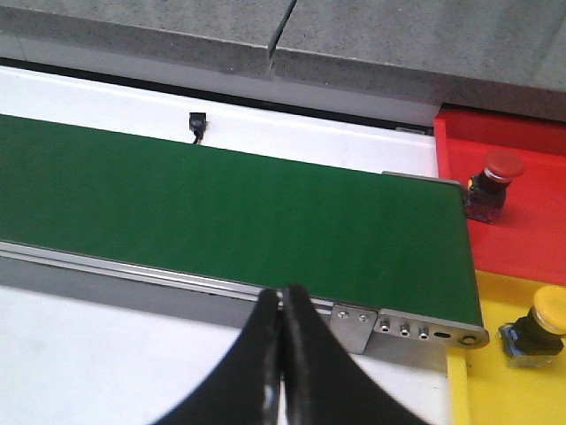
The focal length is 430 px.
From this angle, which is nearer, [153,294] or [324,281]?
[324,281]

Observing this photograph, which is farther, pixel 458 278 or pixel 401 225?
pixel 401 225

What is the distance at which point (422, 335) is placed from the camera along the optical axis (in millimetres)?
320

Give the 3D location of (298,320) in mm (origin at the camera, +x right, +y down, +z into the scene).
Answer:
(4, 25, 92)

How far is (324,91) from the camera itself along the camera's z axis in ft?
1.87

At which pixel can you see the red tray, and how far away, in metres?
[522, 240], 0.463 metres

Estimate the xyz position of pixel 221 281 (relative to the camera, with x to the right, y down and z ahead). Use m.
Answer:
(-0.045, 0.060, 0.333)

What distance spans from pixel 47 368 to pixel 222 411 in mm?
352

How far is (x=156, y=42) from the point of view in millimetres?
554

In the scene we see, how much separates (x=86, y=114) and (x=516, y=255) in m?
0.54

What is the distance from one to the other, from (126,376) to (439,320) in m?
0.24

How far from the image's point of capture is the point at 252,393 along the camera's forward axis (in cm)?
6.8

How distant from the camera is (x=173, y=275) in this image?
1.105ft

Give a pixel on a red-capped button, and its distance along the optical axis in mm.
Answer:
(494, 181), 437 mm

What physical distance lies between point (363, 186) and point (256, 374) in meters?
0.35

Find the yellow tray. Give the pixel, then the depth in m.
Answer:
(495, 390), 0.355 m

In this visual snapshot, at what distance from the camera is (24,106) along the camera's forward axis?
578 mm

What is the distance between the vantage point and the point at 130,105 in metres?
0.59

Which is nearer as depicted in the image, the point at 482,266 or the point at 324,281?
the point at 324,281

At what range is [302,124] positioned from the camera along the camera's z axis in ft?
1.92
